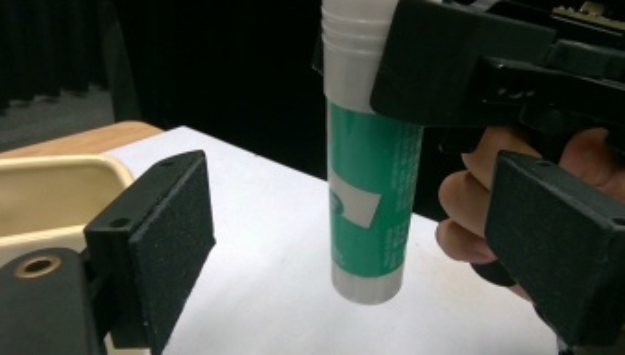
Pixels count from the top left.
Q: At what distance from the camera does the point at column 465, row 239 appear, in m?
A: Around 0.190 m
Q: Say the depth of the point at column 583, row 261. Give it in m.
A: Around 0.074 m
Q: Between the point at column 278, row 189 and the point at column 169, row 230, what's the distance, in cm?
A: Around 38.3 cm
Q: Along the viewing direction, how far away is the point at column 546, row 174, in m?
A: Around 0.090 m
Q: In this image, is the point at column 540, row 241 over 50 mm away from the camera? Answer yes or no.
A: Yes
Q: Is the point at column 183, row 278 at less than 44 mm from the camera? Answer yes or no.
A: No
